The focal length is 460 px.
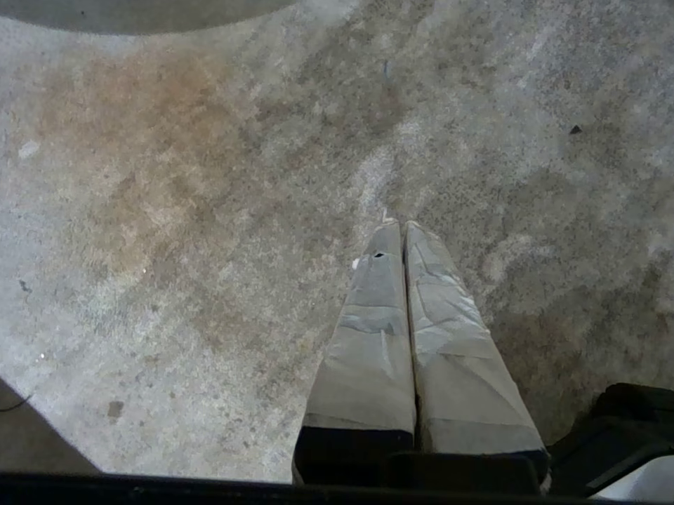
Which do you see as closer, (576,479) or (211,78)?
(576,479)

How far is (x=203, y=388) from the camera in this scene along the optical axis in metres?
0.574

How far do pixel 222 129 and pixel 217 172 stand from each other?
0.055 meters

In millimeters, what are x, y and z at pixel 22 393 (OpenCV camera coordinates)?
(-394, 178, 582)

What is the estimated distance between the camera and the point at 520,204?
0.563 meters

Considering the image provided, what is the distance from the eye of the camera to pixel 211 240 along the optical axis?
576 mm

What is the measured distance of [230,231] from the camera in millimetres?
576

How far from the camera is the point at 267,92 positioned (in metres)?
0.576

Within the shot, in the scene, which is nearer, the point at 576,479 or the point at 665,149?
the point at 576,479

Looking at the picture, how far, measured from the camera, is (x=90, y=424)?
1.898 feet

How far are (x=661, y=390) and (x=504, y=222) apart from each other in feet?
0.842

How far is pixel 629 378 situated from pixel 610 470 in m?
0.285

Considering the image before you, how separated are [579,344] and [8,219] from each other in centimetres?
73.6

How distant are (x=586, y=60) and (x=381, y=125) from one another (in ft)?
0.894

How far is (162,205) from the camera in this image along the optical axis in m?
0.579

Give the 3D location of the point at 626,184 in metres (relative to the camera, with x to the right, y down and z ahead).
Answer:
(0.366, -0.087, 0.557)

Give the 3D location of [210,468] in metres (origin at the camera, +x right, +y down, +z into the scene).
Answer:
(-0.158, 0.273, 0.572)

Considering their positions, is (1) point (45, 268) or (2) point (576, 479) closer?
(2) point (576, 479)

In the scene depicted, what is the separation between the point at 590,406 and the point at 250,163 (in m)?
0.528

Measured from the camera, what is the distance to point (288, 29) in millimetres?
576

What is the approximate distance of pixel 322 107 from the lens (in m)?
0.573
